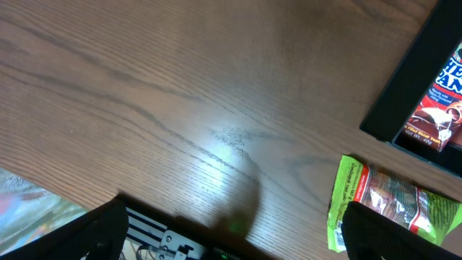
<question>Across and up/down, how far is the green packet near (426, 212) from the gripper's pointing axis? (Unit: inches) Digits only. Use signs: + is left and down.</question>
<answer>(-9.6, 5.8)</answer>
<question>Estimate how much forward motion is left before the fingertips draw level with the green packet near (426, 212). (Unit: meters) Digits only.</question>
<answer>0.146</answer>
